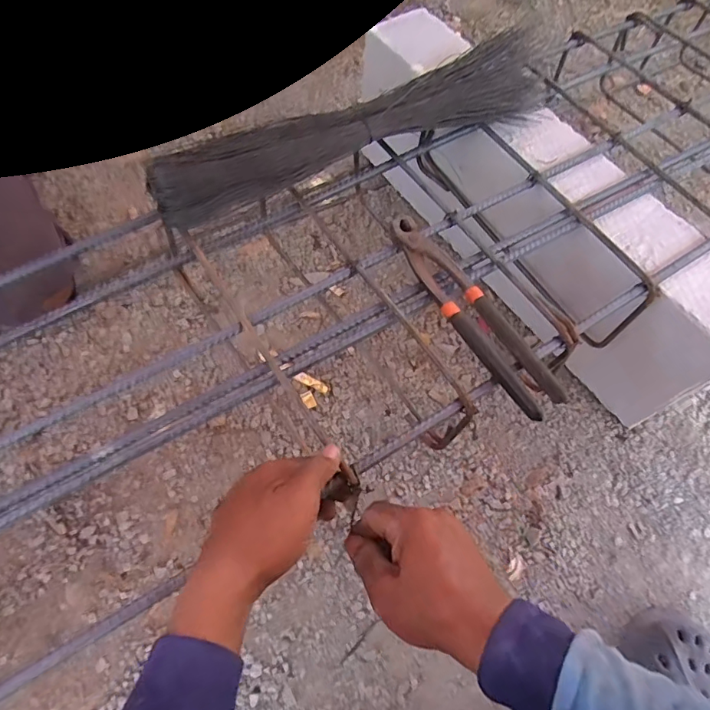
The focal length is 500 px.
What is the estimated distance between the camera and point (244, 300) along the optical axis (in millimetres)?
692

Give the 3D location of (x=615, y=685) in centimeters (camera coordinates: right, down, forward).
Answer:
(13.6, 17.2, 26.1)

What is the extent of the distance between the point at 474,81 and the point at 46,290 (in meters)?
0.550

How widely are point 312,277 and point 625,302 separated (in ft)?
1.303

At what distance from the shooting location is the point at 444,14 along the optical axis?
3.490 feet

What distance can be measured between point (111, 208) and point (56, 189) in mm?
92

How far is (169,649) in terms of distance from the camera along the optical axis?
10.50 inches

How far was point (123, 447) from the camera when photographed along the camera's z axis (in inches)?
15.89

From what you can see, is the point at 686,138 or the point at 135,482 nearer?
the point at 135,482

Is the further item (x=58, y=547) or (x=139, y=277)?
(x=139, y=277)

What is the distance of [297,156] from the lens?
0.474 metres

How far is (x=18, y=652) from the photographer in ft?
1.587

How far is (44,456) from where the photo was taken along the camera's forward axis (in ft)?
1.875

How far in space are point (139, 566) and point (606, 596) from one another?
50.1 cm

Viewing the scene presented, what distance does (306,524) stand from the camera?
0.325 metres

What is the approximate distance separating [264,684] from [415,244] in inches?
17.67

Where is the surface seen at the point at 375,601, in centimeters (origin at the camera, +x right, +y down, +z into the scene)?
(1.3, 15.8, 32.1)

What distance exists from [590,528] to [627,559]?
0.050 metres

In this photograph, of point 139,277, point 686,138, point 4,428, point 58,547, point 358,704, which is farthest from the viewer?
point 686,138

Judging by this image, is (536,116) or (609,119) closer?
(536,116)

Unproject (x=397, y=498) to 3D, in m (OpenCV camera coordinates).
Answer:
(0.049, 0.167, 0.580)

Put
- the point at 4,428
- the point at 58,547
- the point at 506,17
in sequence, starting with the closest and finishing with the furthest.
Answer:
the point at 58,547 < the point at 4,428 < the point at 506,17

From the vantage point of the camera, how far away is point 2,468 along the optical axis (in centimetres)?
56.2
